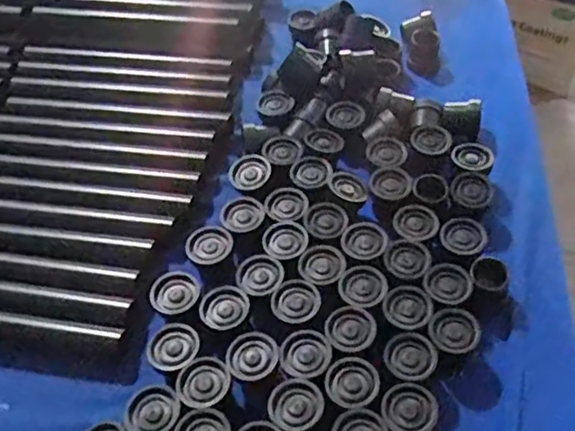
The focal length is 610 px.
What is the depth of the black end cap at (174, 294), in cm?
45.8
